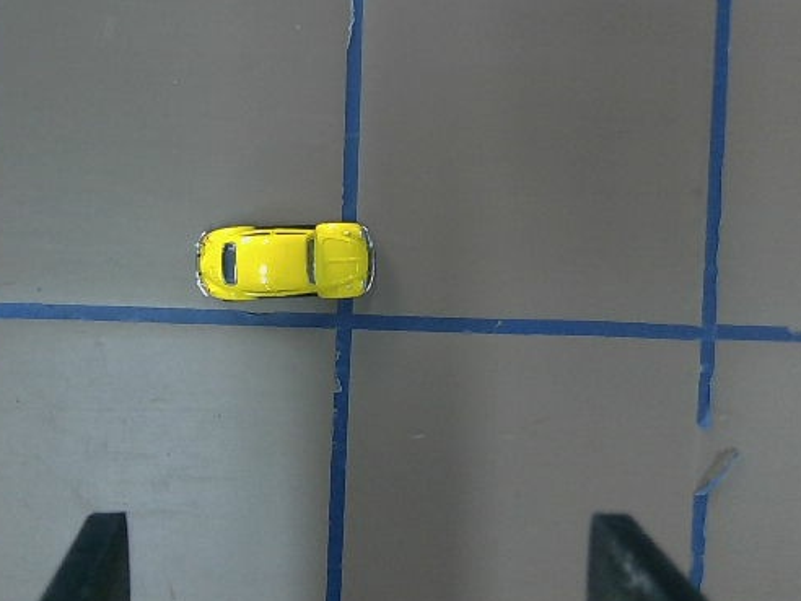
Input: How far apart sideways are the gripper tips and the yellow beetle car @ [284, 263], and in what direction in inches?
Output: 0.7 to the left
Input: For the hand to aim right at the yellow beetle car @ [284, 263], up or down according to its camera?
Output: up
